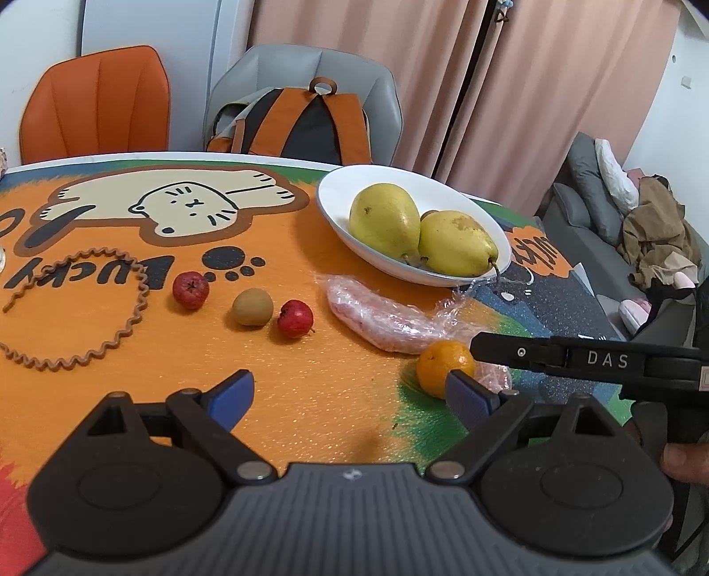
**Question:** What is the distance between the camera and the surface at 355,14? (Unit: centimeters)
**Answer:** 100.6

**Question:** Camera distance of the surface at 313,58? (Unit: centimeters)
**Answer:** 68.6

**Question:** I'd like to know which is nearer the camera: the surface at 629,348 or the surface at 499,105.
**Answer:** surface at 629,348

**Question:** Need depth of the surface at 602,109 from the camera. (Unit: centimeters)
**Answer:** 136.7

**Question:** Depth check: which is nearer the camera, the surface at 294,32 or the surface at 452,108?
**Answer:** surface at 294,32

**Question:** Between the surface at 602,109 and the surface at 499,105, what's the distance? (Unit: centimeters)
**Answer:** 89.0

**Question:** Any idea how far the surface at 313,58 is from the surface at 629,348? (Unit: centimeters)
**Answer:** 88.5

